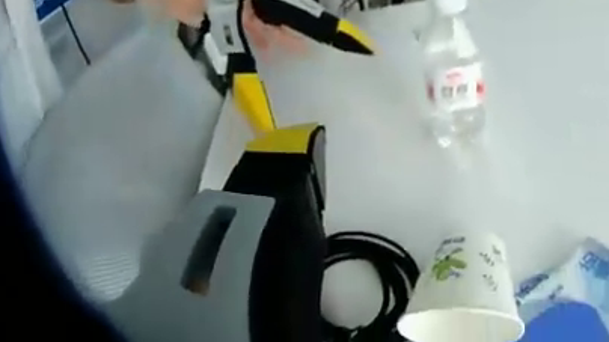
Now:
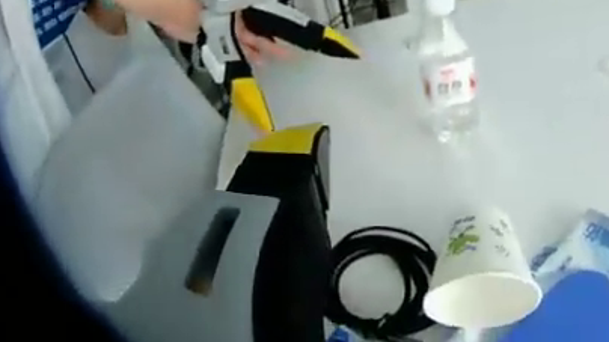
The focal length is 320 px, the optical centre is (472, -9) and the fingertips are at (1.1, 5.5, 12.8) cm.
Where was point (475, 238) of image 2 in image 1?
[462, 264]
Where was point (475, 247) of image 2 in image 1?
[461, 275]
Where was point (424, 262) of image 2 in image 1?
[405, 272]
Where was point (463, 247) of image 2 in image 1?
[448, 272]
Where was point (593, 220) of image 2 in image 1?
[591, 249]
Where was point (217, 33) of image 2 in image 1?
[222, 22]
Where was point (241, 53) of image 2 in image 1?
[246, 44]
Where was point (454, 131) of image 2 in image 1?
[457, 138]
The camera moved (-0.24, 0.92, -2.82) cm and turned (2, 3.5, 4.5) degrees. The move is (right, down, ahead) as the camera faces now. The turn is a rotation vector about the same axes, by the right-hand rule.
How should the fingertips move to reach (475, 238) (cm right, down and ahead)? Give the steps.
Match in image 1: (462, 264)
Lens distortion: too large to triangulate
Depth ≈ 16.0 cm
Right of the camera ≈ 0.2 cm
Down from the camera ≈ 15.9 cm
Offset = (right, down, depth) − fingertips = (0.2, 15.9, 16.0) − (1.1, 5.5, 12.8) = (-0.9, 10.4, 3.2) cm
Between the fingers? no
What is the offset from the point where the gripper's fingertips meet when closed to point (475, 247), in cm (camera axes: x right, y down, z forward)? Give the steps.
Match in image 1: (461, 275)
Lens distortion: too large to triangulate
Depth ≈ 15.0 cm
Right of the camera ≈ 0.2 cm
Down from the camera ≈ 15.8 cm
Offset = (right, down, depth) − fingertips = (0.2, 15.8, 15.0) − (1.1, 5.5, 12.8) = (-0.9, 10.3, 2.2) cm
Between the fingers? no
